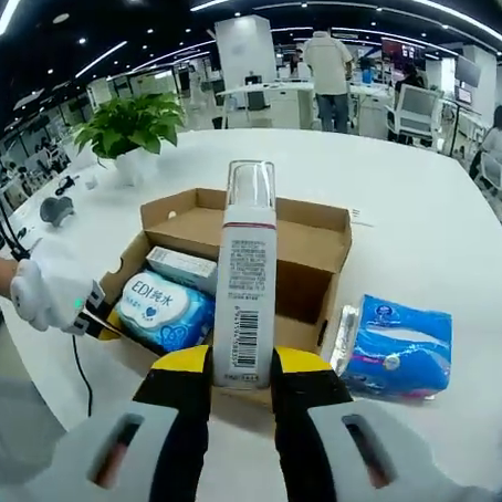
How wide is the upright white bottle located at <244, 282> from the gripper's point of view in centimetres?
Just about 2.6 centimetres.

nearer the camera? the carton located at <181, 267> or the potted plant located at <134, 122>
The carton is closest.

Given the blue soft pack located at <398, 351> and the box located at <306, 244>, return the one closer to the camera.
Pretty sure it's the blue soft pack.

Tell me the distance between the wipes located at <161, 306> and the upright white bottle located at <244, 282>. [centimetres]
Around 20.3 centimetres, point to point.

